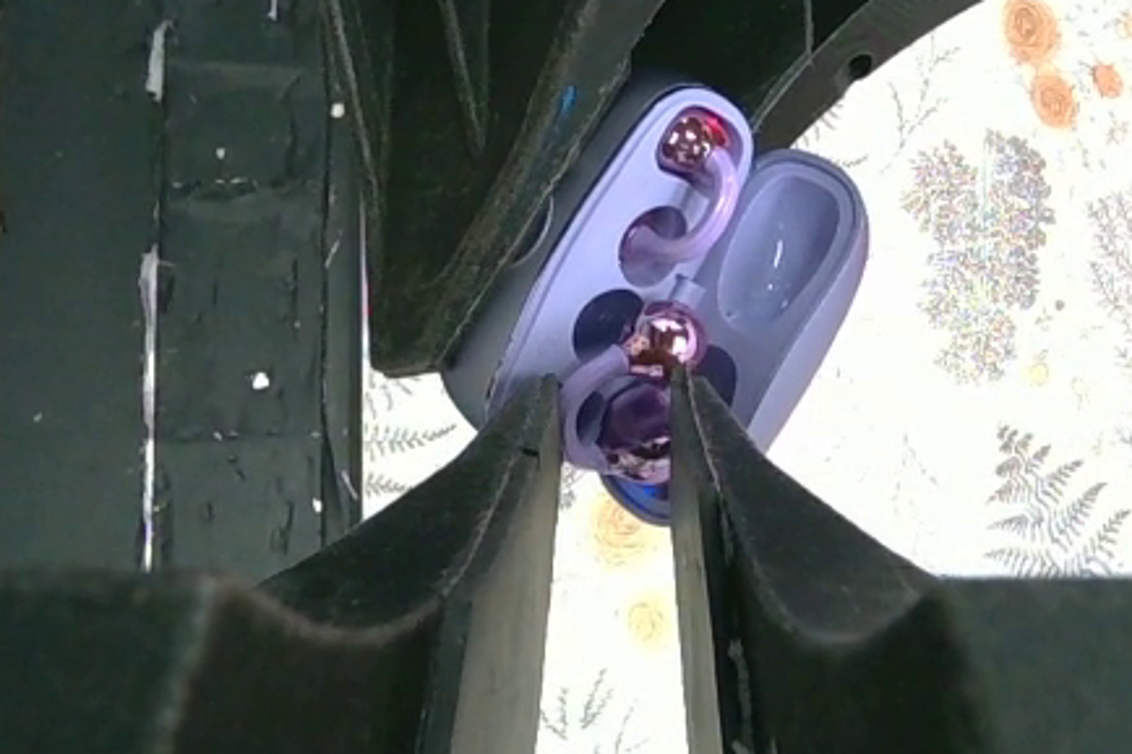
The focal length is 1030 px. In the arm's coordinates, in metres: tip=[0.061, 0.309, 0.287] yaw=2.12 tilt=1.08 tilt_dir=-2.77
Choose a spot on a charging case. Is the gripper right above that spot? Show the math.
Charging case: pixel (770, 293)
Where the gripper would land: (604, 398)
Gap right in the picture ~ 0.024 m
Gap up in the picture ~ 0.016 m
Picture right, in the arm's axes = (cos(yaw), sin(yaw)) = (cos(2.12), sin(2.12)) = (-0.522, 0.853)
Picture up, in the arm's axes = (-sin(yaw), cos(yaw)) = (-0.853, -0.522)
Move = gap right * picture right + gap up * picture up = 0.024 * (-0.522, 0.853) + 0.016 * (-0.853, -0.522) = (-0.026, 0.012) m
New position = tip + move = (0.061, 0.309) + (-0.026, 0.012) = (0.035, 0.321) m
Length of the move = sqrt((-0.026)**2 + 0.012**2) = 0.029 m
Lined up (within 0.02 m)? 0.029 >= 0.02, so no
